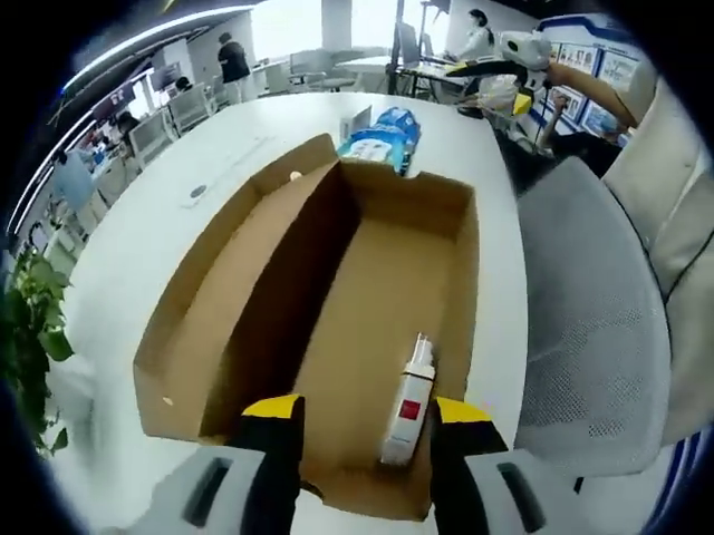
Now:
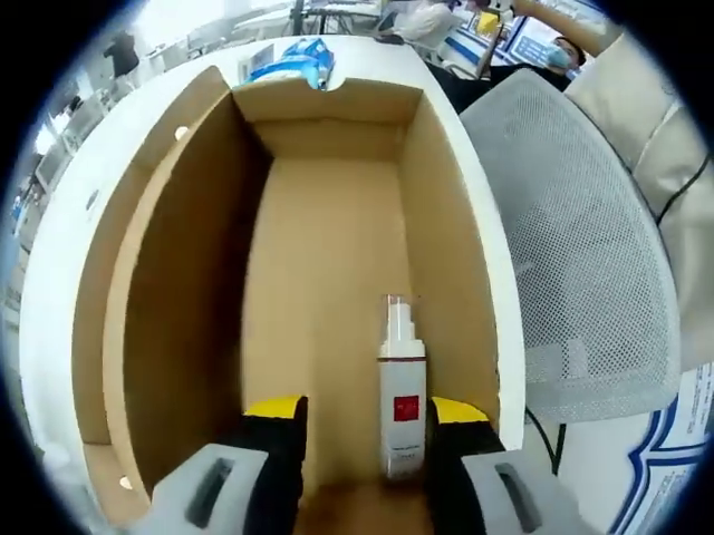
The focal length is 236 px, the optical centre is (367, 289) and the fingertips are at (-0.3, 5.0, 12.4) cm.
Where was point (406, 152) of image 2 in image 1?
[459, 235]
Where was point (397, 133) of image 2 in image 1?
[456, 217]
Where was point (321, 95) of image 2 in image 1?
[402, 181]
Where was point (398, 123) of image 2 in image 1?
[457, 210]
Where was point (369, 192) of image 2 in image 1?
[428, 259]
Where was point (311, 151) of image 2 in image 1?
[390, 217]
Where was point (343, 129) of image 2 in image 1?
[415, 208]
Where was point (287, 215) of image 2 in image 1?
[365, 262]
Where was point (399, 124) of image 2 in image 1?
[458, 211]
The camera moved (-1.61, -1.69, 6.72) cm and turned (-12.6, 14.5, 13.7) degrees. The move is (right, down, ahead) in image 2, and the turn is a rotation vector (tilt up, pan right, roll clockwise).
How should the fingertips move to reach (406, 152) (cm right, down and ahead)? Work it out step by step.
In image 1: (459, 235)
Lens distortion: too large to triangulate
Depth ≈ 18.0 cm
Right of the camera ≈ 3.4 cm
Down from the camera ≈ -12.2 cm
From the fingertips = (right, down, depth) - fingertips = (3.4, -12.2, 18.0) - (-0.3, 5.0, 12.4) = (3.7, -17.2, 5.6) cm
If I closed now, would that point be between the fingertips? no
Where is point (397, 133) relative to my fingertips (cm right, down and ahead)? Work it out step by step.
In image 1: (456, 217)
Lens distortion: too large to triangulate
Depth ≈ 17.5 cm
Right of the camera ≈ 2.7 cm
Down from the camera ≈ -14.0 cm
From the fingertips = (right, down, depth) - fingertips = (2.7, -14.0, 17.5) - (-0.3, 5.0, 12.4) = (3.0, -19.0, 5.1) cm
If I closed now, would that point be between the fingertips? no
